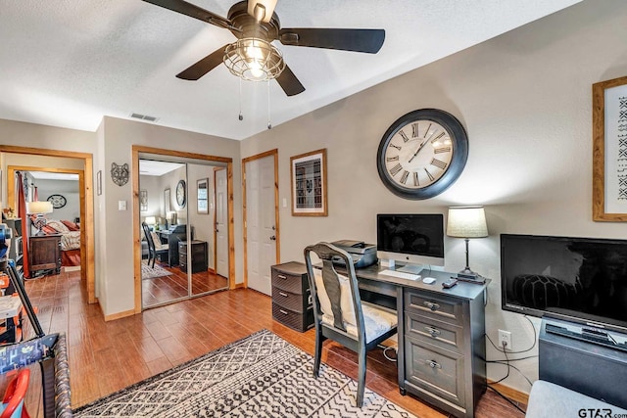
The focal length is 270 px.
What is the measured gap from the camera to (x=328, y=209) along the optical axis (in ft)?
10.2

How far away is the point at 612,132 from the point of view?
4.97 ft

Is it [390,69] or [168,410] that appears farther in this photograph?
[390,69]

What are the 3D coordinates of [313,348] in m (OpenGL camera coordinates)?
(0.00, -1.30, -2.51)

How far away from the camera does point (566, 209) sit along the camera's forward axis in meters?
1.67

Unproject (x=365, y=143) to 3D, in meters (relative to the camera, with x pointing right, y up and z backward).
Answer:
(0.53, 0.66, -2.72)

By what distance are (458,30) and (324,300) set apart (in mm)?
2131

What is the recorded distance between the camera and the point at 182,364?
2.29 metres

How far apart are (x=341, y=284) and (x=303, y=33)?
152 cm

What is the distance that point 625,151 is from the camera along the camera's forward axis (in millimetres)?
1478

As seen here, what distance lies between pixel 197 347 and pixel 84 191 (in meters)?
3.30

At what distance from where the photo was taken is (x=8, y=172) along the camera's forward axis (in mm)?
4520

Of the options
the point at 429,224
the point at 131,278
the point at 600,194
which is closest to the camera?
the point at 600,194

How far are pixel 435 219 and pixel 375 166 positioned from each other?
813mm

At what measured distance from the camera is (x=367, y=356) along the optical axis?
2.43m

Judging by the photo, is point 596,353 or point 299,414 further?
point 299,414

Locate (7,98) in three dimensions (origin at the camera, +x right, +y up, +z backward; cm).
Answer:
(-308, 111, -271)

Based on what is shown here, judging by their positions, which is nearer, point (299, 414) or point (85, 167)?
point (299, 414)

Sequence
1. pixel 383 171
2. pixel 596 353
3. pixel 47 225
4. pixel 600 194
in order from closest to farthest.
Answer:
pixel 596 353, pixel 600 194, pixel 383 171, pixel 47 225

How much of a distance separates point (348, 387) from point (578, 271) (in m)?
1.62

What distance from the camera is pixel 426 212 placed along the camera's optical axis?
229 centimetres

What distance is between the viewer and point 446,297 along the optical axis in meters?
1.69

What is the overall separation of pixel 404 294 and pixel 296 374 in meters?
1.07
